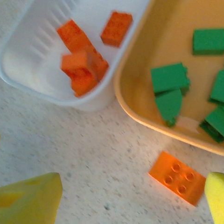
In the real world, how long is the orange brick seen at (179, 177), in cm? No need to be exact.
6 cm
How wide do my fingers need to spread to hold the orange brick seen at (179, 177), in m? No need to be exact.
0.03 m
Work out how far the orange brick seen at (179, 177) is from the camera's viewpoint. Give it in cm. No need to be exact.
19 cm
